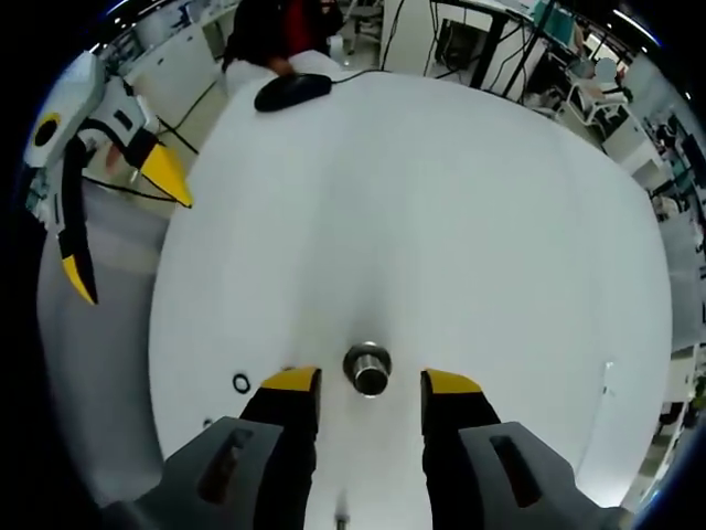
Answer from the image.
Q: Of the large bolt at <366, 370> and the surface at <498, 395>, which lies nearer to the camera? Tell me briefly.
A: The large bolt at <366, 370> is nearer.
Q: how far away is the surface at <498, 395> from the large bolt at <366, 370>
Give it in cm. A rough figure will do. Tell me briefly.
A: They're about 15 cm apart.
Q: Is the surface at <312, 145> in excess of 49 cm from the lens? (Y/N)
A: N
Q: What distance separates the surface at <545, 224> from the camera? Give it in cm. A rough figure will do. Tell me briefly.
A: I'd estimate 21 cm.
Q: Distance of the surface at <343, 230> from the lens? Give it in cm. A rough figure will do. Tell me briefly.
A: About 21 cm from the camera.
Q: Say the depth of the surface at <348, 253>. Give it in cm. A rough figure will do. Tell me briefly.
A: 20 cm or so.
